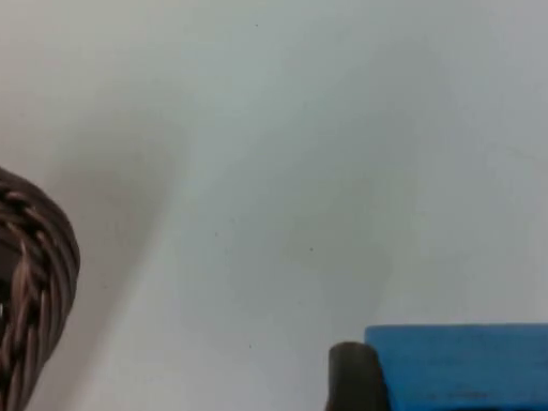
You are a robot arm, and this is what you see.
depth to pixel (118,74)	41cm
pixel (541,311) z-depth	36cm
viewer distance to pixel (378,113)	40cm
